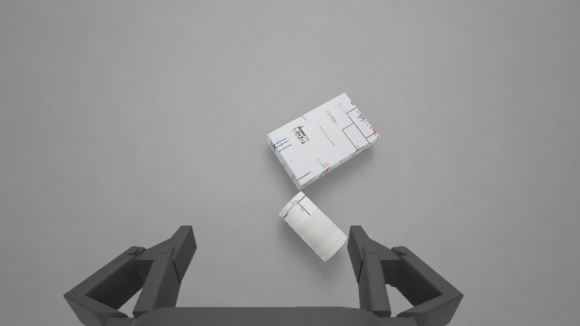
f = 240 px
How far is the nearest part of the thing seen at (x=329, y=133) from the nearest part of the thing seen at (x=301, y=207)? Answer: 0.4 cm
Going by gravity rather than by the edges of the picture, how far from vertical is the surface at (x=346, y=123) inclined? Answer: 90°
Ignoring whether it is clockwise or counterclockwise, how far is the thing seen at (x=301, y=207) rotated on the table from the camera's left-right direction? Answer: 45°
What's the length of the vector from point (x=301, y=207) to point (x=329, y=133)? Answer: 7.2 cm
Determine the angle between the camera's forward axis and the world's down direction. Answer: 19°
